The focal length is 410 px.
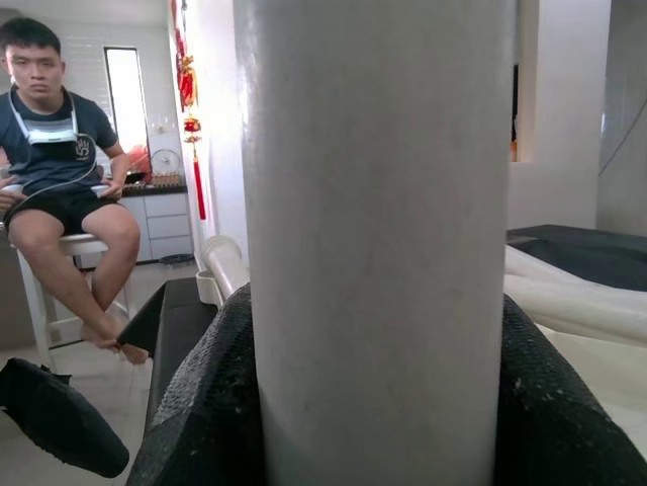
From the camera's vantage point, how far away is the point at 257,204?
0.192 feet

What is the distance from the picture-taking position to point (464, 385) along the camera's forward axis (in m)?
0.055

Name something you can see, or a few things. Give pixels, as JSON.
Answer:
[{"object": "person", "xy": [57, 151]}]

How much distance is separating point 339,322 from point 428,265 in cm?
1.4

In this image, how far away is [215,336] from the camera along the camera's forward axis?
0.219 feet

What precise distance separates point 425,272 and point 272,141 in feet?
0.088

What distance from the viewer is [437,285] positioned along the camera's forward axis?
5.3 centimetres

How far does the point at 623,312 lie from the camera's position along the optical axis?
295 millimetres

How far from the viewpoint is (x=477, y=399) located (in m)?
0.056

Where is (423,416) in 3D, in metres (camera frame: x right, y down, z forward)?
(0.013, 0.024, 0.054)

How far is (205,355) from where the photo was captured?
6.3 centimetres

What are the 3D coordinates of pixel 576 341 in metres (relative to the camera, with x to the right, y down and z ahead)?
(0.196, 0.079, 0.311)

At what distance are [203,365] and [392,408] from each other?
0.094 ft

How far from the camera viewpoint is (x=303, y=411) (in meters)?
0.055
